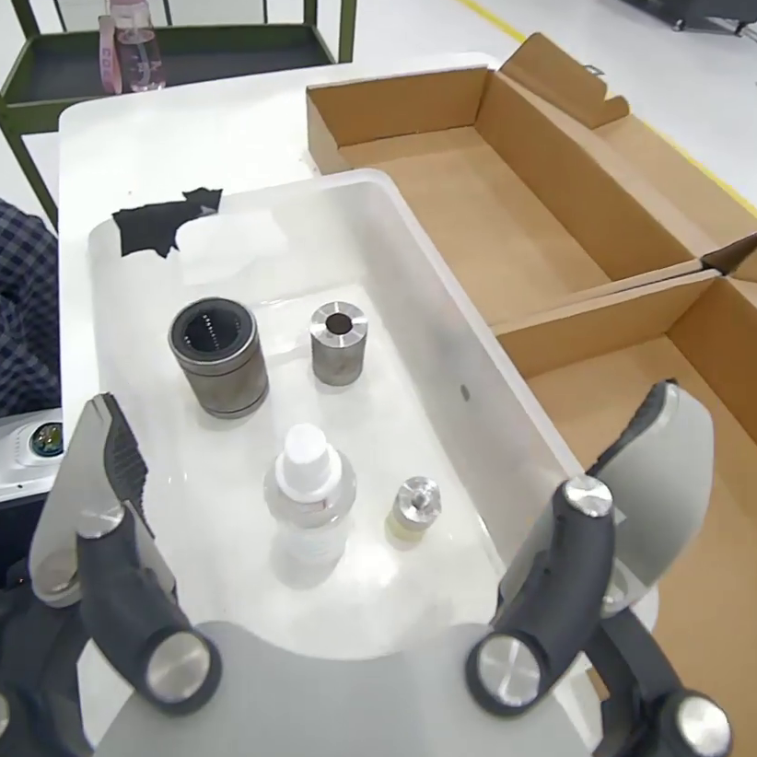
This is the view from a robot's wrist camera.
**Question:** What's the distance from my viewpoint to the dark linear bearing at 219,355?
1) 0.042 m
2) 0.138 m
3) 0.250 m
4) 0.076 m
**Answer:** 3

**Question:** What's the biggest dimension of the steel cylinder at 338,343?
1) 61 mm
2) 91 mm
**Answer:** 1

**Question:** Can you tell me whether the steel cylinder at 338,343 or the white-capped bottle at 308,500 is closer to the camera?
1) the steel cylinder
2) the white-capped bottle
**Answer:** 2

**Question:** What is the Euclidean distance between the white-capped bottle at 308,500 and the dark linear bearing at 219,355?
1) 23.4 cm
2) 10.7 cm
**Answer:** 2

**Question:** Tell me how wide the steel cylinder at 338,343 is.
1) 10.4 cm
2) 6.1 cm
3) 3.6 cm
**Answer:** 3

